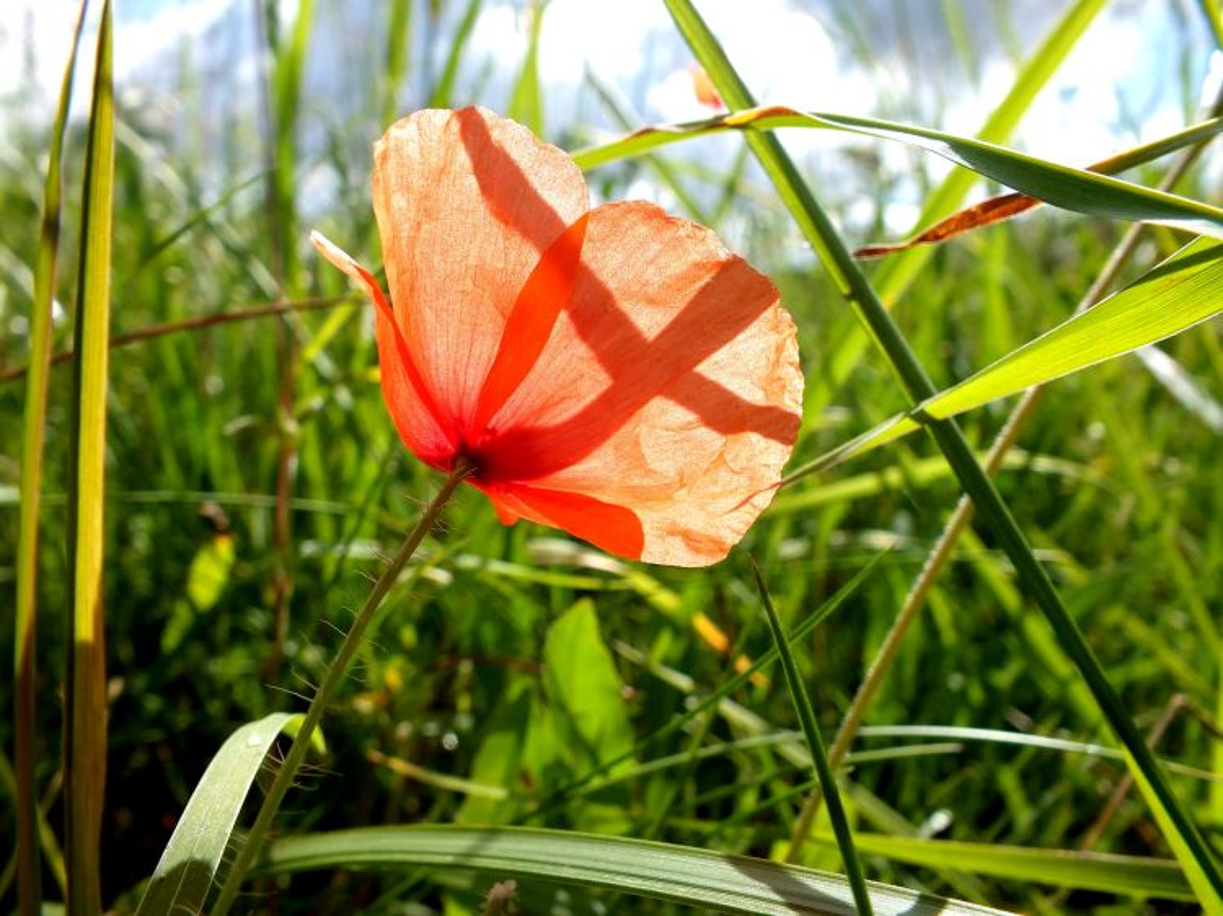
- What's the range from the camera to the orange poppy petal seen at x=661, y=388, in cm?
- about 21.7 cm
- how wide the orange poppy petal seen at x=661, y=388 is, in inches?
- about 1.6 in
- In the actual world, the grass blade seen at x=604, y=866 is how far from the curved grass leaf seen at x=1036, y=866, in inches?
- about 3.2 in
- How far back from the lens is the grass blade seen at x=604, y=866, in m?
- about 0.213 m
